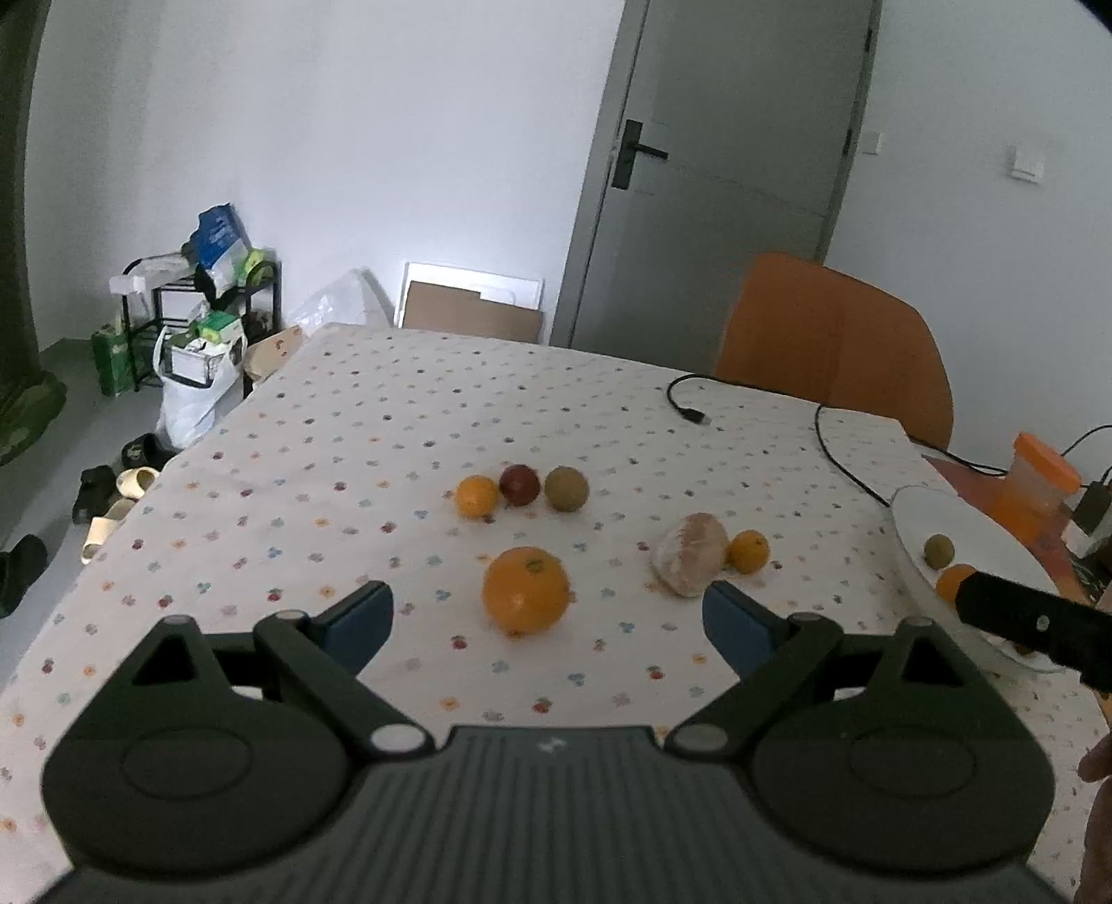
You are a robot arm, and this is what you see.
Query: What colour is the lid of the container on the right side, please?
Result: Orange
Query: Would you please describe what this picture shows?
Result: A black two-fingered gripper faces a table with a patterned white cloth, on which several round fruit-like items and a white plate sit, with a chair, a door and a small cluttered rack in the background.
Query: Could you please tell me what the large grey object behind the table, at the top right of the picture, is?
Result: A door
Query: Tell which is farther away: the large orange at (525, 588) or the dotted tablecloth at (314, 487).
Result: The dotted tablecloth
